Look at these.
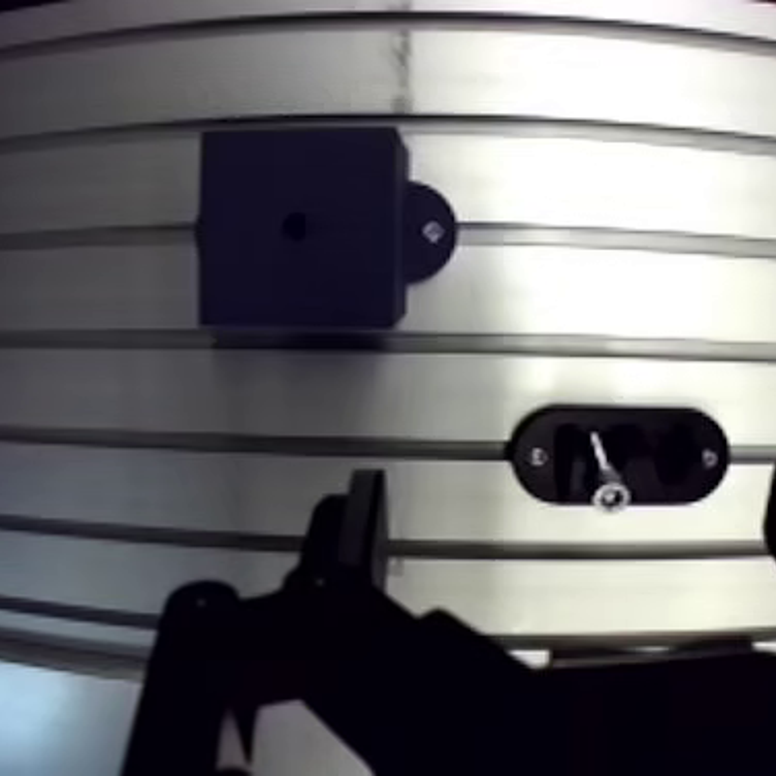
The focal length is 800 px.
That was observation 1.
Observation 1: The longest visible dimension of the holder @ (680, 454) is 10.5 cm.
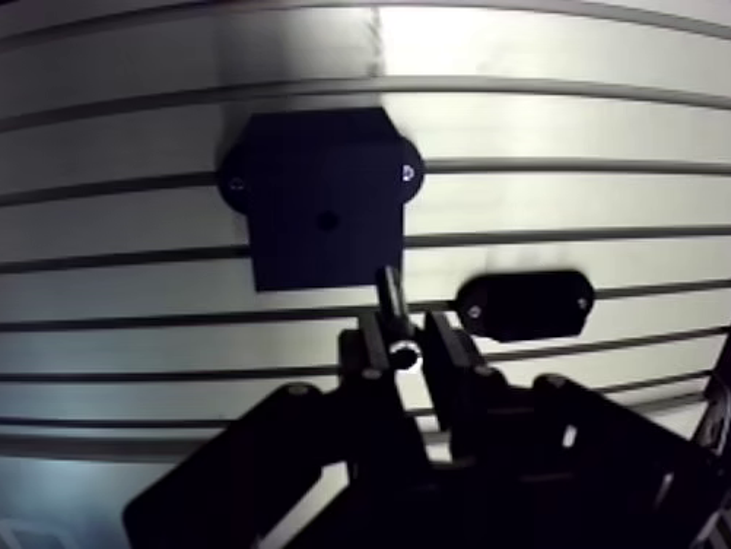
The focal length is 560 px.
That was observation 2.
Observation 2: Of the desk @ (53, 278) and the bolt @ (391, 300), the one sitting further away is the desk.
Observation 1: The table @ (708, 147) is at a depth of 34.4 cm.
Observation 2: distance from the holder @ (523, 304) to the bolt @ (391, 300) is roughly 20.0 cm
